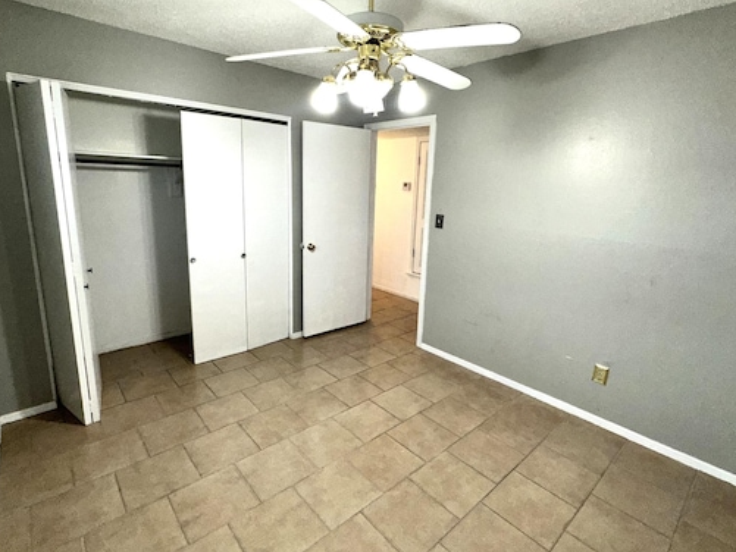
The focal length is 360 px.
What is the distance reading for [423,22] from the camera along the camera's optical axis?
195cm

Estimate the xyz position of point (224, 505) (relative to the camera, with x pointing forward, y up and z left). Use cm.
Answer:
(169, -102, 65)

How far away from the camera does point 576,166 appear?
2.23 meters

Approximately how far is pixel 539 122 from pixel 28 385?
11.7 feet

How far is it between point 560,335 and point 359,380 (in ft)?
4.66

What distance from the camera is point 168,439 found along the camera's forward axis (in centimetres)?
206

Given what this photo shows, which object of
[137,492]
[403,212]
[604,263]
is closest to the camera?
[137,492]

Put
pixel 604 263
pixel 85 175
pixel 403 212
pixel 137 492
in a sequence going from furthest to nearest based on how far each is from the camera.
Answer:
pixel 403 212, pixel 85 175, pixel 604 263, pixel 137 492

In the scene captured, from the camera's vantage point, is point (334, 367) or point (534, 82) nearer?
point (534, 82)

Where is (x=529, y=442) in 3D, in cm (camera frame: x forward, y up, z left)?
(220, -96, -93)

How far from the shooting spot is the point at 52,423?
7.07 feet

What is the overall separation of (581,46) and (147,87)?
2709mm

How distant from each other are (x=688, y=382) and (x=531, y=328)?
2.75 feet

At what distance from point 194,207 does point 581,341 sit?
2774 millimetres

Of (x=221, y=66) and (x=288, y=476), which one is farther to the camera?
(x=221, y=66)

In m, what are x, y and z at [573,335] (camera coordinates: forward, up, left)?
(2.42, -0.37, -1.33)

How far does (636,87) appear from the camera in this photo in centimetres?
195

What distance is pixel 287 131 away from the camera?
9.58 ft

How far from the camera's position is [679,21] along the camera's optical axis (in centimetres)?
179

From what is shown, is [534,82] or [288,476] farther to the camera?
[534,82]

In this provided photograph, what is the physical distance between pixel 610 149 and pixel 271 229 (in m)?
2.43

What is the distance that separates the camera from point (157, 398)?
2407 mm

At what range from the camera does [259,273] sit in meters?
3.05
